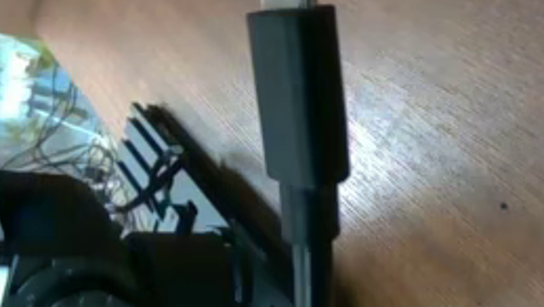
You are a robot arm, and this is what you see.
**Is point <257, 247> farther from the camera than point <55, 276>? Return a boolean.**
true

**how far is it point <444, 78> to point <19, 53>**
roughly 100.6 inches

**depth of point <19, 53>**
roughly 104.2 inches

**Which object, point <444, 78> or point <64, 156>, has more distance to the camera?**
point <64, 156>

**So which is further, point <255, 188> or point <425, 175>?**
point <255, 188>

